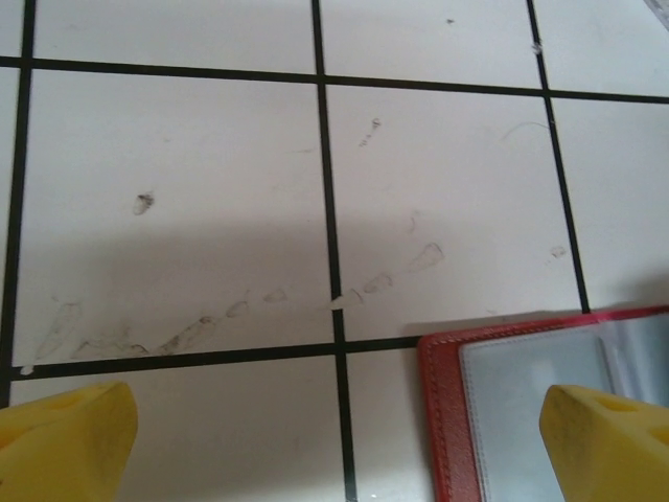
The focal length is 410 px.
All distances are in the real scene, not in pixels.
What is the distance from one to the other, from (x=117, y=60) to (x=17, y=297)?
0.085 metres

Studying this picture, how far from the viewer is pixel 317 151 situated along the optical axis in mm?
151

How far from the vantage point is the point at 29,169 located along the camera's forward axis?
0.130m

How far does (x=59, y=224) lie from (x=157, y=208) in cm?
3.0

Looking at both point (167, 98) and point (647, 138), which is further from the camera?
point (647, 138)

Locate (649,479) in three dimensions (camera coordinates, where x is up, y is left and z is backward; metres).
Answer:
(-0.035, -0.049, -0.063)

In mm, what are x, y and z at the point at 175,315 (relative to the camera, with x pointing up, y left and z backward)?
(-20, 50, -131)

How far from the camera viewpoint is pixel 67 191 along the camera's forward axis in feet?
0.431

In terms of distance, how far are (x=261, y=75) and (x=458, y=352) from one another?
12.3 centimetres

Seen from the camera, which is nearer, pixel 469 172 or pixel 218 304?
pixel 218 304

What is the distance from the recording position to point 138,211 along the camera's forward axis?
13.5 cm

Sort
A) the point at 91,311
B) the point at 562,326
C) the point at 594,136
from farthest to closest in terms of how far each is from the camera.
the point at 594,136
the point at 562,326
the point at 91,311

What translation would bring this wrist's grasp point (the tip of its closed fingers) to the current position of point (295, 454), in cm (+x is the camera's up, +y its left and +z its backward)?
(-2.9, 1.3, -3.6)

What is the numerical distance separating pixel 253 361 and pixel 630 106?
0.651 ft

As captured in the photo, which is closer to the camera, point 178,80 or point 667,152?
point 178,80

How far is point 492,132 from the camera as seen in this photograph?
16.9 centimetres

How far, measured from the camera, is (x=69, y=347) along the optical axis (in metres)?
0.123

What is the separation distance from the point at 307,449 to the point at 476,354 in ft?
0.220

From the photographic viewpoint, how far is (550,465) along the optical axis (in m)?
0.146

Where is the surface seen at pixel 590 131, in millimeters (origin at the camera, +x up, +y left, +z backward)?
(53, -113, -179)

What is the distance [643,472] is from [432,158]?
0.120 m

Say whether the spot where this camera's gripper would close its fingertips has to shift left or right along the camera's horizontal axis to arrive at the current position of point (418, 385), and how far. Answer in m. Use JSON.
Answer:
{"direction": "right", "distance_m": 0.028}

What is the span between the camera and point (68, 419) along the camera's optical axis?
2.88 inches

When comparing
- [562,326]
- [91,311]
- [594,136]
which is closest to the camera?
[91,311]

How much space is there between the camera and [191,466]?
12.3 centimetres

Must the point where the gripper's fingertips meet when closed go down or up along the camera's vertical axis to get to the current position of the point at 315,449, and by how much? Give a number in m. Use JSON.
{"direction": "down", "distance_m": 0.028}

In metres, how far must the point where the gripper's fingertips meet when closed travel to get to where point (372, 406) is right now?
0.049
